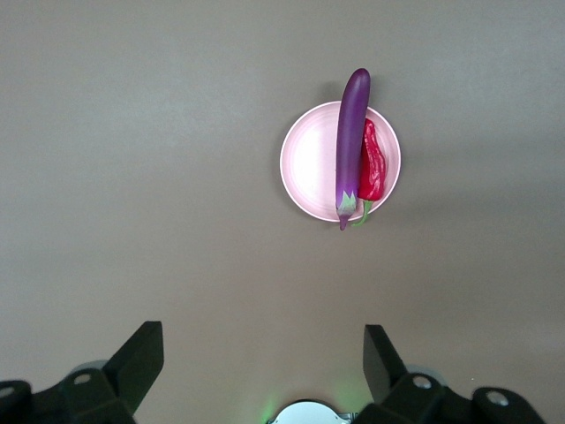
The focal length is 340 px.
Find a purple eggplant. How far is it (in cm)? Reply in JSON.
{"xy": [357, 88], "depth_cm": 48.7}
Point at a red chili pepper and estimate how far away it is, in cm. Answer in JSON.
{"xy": [373, 163], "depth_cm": 54.7}
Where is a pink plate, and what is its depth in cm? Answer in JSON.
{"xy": [309, 146], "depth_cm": 57.7}
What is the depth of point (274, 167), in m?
0.595
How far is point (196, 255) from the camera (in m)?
0.638
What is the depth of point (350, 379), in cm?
69.2
